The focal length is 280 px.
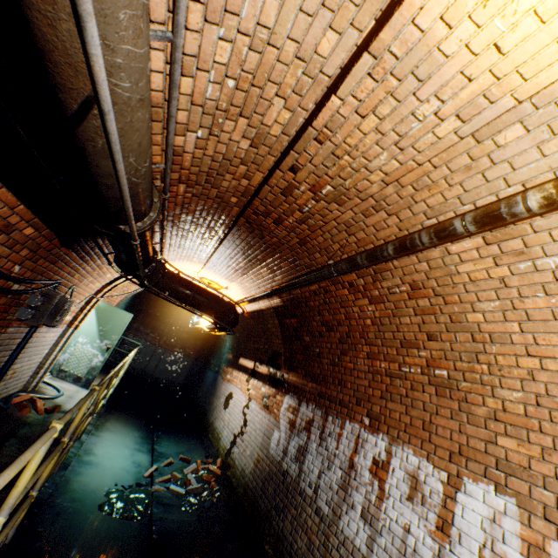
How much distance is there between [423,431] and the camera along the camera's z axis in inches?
115

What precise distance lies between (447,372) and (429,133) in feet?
7.34

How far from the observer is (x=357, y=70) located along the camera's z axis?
1.65 m

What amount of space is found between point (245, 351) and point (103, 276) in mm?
4802

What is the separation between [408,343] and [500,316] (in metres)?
1.05

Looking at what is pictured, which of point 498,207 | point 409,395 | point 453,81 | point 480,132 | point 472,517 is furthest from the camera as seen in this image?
point 409,395

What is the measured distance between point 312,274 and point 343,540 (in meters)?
3.10

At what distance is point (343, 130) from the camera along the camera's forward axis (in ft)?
6.66

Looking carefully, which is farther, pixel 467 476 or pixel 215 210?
pixel 215 210

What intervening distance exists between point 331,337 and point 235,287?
12.2ft

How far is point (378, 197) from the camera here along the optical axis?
8.59 ft

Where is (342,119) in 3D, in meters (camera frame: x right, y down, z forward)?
(0.44, -1.12, 1.96)

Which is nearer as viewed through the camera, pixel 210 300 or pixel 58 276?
pixel 58 276

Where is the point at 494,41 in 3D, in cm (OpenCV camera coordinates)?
(101, -112, 131)

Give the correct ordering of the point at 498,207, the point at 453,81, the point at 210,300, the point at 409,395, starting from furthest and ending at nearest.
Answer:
the point at 210,300, the point at 409,395, the point at 498,207, the point at 453,81

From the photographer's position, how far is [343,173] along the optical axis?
94.2 inches

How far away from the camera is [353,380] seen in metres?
4.08

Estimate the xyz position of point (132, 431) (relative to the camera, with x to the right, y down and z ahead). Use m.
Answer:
(-4.51, 4.67, 8.57)

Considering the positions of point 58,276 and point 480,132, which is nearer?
point 480,132

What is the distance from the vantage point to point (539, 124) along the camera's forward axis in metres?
1.59

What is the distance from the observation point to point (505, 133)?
171cm

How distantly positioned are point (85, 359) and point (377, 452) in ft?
24.1

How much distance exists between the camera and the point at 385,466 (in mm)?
3162
